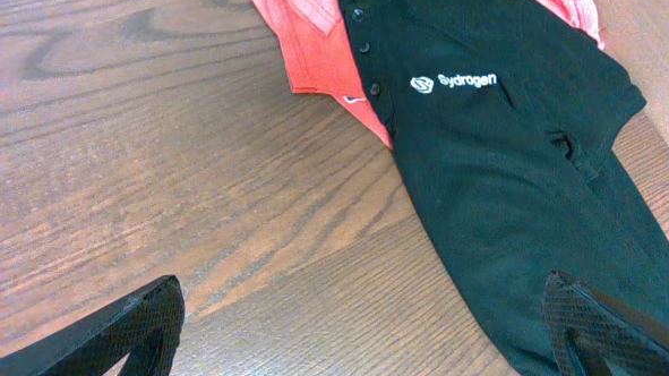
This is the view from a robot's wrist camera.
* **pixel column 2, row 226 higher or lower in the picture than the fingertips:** higher
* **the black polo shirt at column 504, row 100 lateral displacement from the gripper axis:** 13.9 cm right
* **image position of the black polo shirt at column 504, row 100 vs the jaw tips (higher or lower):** higher
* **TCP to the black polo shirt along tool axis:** 28.2 cm
